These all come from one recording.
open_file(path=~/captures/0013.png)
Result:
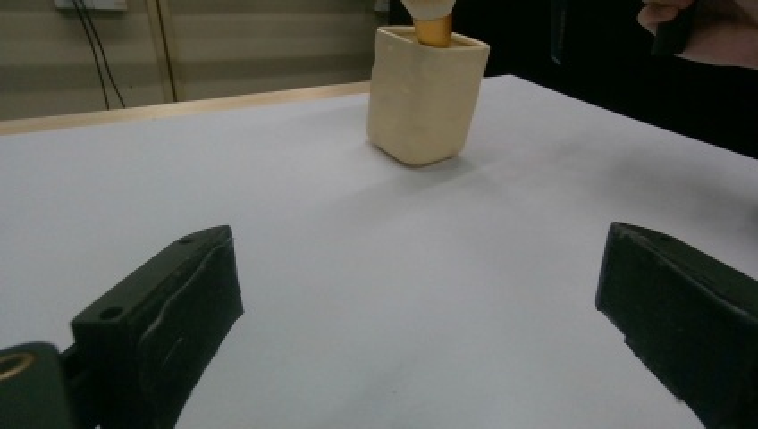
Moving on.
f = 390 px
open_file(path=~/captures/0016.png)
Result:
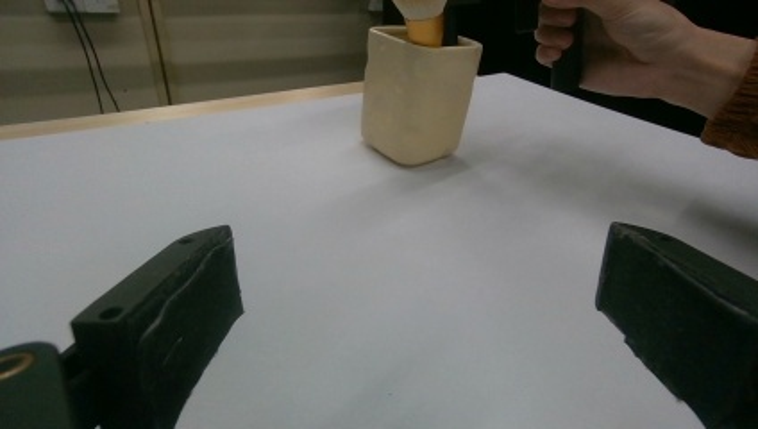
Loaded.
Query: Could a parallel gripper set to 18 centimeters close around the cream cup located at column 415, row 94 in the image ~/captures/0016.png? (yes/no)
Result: yes
